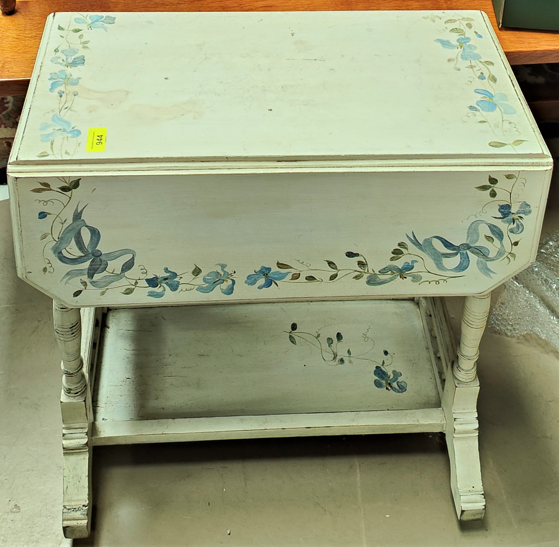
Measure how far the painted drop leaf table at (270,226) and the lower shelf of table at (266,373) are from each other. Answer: Roughly 0.40 meters in a straight line.
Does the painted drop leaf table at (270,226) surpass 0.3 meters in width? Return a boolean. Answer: true
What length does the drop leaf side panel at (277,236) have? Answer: Looks like 0.60 meters.
